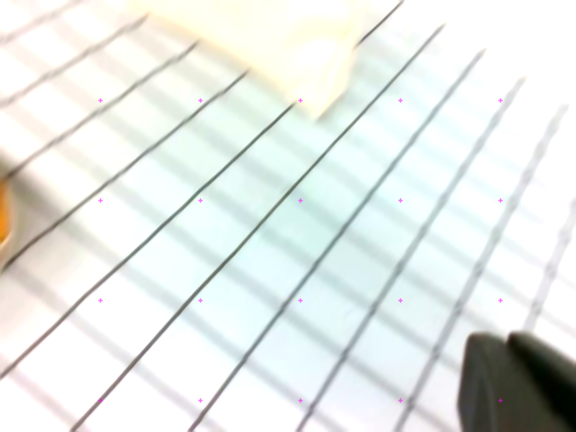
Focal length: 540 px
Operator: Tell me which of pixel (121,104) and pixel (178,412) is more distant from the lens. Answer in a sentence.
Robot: Given pixel (121,104) and pixel (178,412), the farther one from the lens is pixel (121,104).
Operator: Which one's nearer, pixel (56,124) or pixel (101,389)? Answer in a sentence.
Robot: Between pixel (56,124) and pixel (101,389), the one more in the foreground is pixel (101,389).
